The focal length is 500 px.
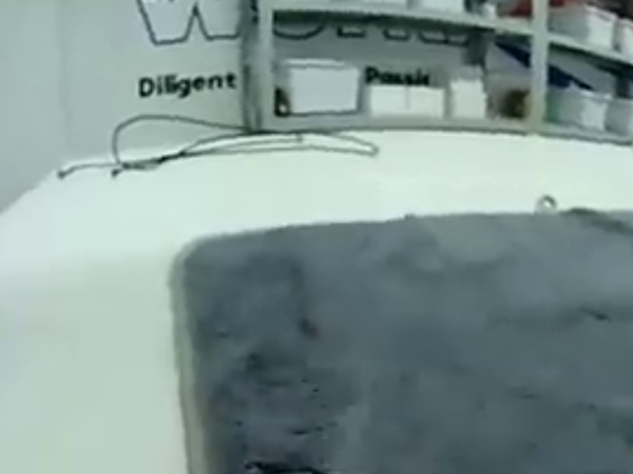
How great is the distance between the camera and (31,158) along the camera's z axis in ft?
7.33

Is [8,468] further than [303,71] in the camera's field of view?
No

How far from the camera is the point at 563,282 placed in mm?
288

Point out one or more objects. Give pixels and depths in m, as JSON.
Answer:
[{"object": "grey towel", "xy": [545, 383], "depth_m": 0.186}]

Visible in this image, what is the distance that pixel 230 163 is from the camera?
29.97 inches

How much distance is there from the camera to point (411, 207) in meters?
0.48

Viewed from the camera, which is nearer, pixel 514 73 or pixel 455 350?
pixel 455 350

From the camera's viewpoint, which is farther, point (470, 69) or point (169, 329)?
point (470, 69)

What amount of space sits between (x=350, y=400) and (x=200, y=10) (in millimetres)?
2756

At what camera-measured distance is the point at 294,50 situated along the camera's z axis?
2.72 meters

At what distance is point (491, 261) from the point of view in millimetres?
320

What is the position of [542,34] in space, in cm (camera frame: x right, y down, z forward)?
(122.2, -118.1, 241.3)

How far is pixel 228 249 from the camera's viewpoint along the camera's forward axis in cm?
34.7

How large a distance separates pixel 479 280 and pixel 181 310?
0.17 metres

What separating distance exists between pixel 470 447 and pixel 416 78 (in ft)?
10.12

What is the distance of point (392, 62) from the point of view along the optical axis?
9.554 feet

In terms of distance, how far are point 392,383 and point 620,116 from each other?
365.9 centimetres

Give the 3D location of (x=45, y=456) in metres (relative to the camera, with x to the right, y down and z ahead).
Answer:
(-0.102, 0.076, 0.151)
